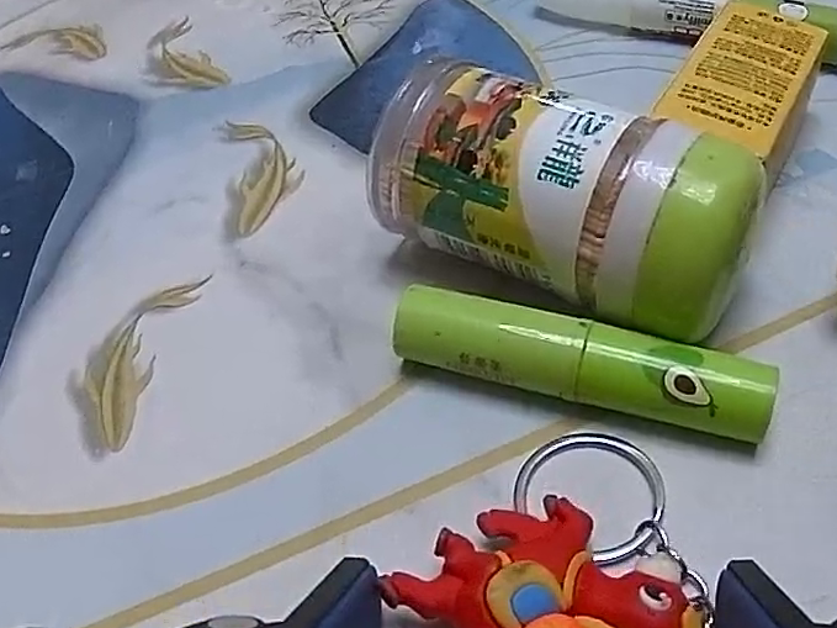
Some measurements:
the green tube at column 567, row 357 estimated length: 81 mm
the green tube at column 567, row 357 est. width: 16 mm
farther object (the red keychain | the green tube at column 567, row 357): the green tube
